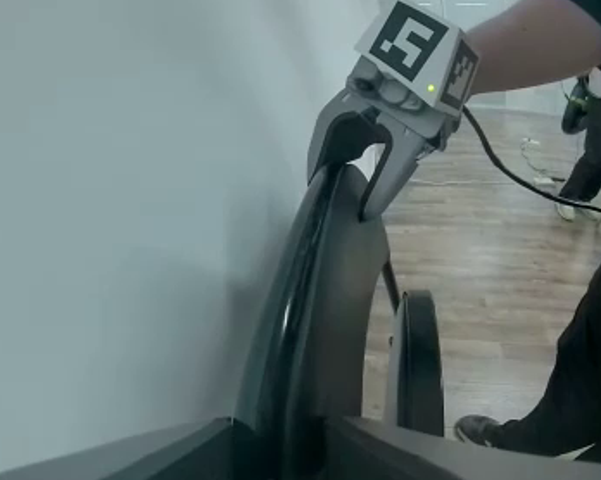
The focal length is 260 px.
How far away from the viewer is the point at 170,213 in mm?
196

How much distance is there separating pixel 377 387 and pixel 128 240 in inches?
40.41

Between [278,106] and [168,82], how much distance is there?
0.714ft

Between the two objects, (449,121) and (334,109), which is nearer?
(449,121)

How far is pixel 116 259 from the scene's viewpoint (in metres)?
0.152

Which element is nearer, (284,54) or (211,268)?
(211,268)

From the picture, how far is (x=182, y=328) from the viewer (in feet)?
0.645

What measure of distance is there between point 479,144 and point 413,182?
1.388 meters

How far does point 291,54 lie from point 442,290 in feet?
4.027

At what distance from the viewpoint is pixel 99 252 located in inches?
5.55

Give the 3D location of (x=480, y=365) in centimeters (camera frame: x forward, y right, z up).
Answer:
(88.7, 75.9, -47.8)

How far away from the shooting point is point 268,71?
1.198ft

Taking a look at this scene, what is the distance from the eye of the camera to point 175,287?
19.5 centimetres

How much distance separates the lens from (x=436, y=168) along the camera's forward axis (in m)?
2.365

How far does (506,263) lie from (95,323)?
5.720ft

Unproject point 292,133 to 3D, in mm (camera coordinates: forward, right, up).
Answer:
(428, -11, 176)

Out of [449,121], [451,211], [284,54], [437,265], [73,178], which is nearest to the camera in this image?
[73,178]

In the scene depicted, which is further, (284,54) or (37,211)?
(284,54)

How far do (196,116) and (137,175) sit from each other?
8.9 centimetres

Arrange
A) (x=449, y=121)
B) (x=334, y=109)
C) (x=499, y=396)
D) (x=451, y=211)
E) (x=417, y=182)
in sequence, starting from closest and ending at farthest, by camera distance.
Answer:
(x=449, y=121) < (x=334, y=109) < (x=499, y=396) < (x=451, y=211) < (x=417, y=182)

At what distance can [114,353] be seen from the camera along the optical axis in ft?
0.459

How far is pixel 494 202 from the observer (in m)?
1.776

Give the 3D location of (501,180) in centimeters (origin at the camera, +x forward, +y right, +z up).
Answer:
(203.8, 174.4, 57.9)
